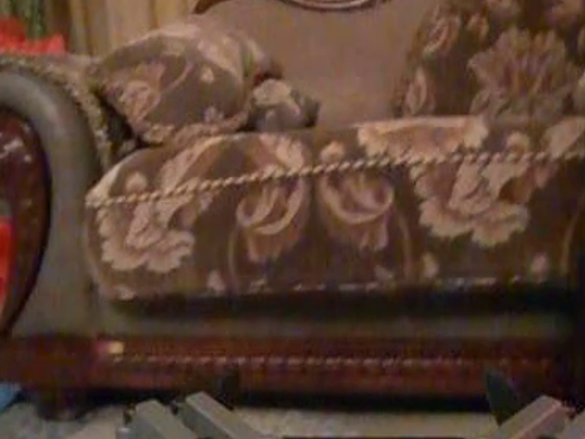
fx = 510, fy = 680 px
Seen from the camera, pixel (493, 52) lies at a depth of 1.39 metres.
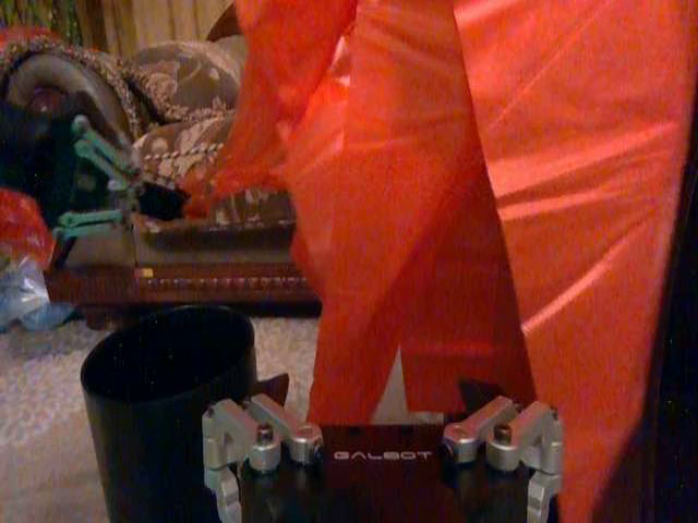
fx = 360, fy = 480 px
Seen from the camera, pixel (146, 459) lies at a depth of 0.41 metres.
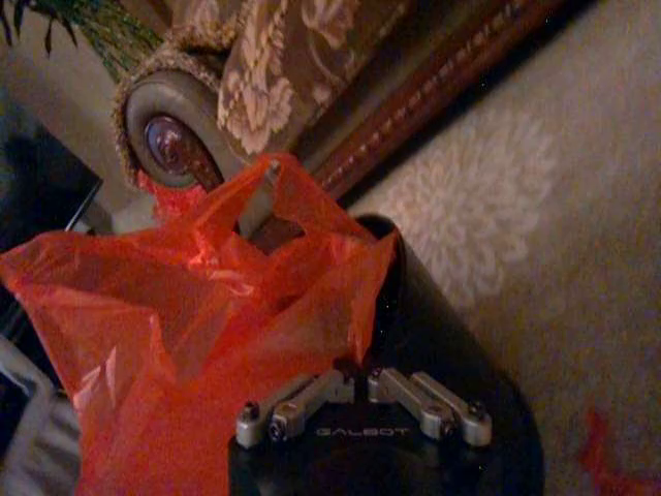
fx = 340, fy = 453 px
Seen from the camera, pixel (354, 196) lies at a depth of 1.04 metres.
